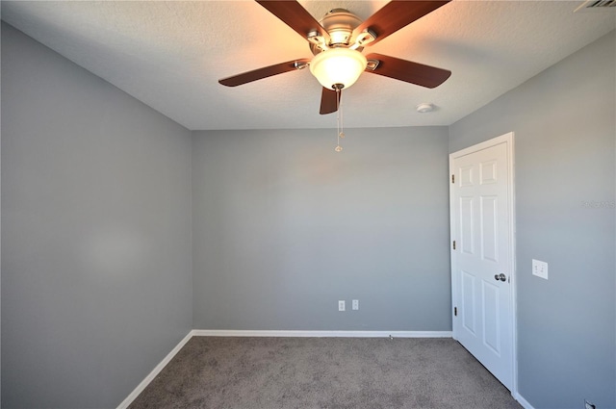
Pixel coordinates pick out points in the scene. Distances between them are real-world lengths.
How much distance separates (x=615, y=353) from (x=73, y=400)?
10.3ft

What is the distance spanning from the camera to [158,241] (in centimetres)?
227

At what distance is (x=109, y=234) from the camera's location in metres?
1.73

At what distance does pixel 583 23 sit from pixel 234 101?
220 cm

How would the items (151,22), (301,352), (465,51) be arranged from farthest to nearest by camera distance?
(301,352), (465,51), (151,22)

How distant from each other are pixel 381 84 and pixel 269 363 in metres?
2.69

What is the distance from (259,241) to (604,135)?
282cm

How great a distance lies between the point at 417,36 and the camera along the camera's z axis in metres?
1.23

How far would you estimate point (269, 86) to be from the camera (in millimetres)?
1753

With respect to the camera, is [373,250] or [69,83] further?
[373,250]

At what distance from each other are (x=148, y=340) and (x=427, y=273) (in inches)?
116

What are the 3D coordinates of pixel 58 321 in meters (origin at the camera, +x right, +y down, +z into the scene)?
(-1.47, 0.69, 1.37)

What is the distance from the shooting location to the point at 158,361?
2221mm

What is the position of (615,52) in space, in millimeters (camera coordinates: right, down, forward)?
(1619, -800, 1229)

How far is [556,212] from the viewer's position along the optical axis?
154 cm

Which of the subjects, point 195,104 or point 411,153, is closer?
point 195,104

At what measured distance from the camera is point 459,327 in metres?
2.59

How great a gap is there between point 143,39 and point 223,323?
2.80 m

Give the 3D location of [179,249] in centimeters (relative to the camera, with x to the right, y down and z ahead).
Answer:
(-144, 51, 261)

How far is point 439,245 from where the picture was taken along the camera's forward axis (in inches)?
107

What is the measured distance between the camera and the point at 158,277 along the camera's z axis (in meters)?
2.26

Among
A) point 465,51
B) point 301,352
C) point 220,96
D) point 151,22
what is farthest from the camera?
point 301,352

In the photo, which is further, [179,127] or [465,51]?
[179,127]
